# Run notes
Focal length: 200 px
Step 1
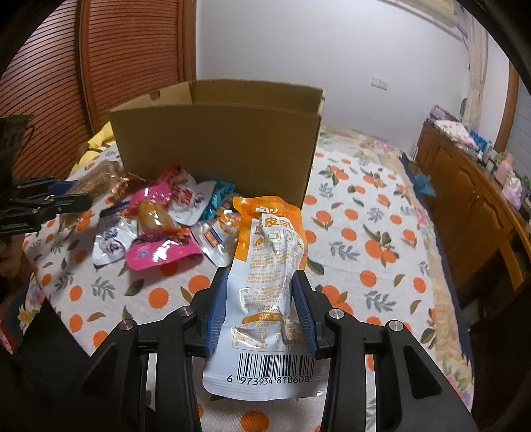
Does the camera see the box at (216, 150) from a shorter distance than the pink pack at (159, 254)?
No
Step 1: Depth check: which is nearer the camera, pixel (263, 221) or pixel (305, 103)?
That would be pixel (263, 221).
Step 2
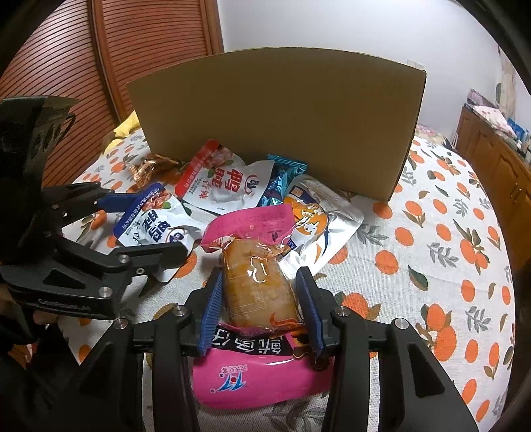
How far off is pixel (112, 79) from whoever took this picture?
51.1 cm from the camera.
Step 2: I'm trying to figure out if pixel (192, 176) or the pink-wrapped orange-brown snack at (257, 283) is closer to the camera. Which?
The pink-wrapped orange-brown snack at (257, 283).
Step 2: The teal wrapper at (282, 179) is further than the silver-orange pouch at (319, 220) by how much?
2.3 cm more distance.
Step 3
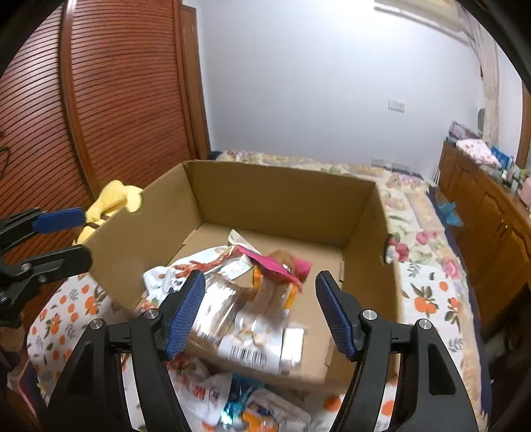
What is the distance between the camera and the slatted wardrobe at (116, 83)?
It's roughly 56.6 cm from the lens.
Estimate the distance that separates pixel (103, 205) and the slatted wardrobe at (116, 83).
Around 55.5 cm.
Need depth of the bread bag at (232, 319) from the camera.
That's 21.6 cm.
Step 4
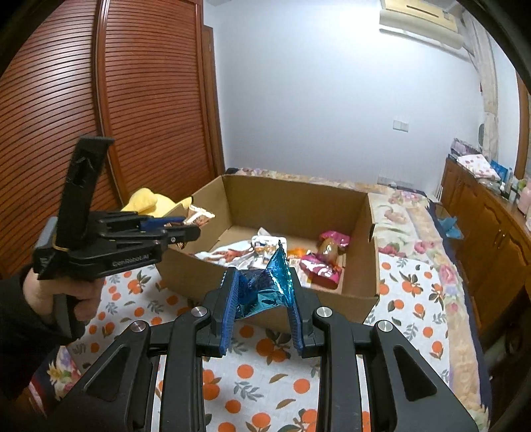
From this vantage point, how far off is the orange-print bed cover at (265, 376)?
Depth: 20.0 cm.
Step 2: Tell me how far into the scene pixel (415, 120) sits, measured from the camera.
The depth is 10.0 cm.
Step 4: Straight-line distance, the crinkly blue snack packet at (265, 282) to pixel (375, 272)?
Around 14.1 cm.
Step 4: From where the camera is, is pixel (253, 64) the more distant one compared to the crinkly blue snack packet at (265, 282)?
Yes
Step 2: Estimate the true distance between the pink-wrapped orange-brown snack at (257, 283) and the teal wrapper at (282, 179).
roughly 9.7 cm
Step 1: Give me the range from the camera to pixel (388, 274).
Roughly 18.7 cm from the viewpoint.
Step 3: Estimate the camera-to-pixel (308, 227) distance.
31.2 cm.
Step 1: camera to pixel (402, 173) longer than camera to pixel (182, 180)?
Yes
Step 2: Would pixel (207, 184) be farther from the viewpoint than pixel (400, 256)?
Yes
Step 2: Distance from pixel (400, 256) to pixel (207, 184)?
They're about 18.0 cm apart.
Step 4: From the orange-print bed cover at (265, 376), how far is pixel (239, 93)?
About 235.1 cm apart.
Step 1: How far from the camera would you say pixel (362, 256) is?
20.6 cm or so.
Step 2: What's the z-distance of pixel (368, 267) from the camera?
About 12.6 cm.
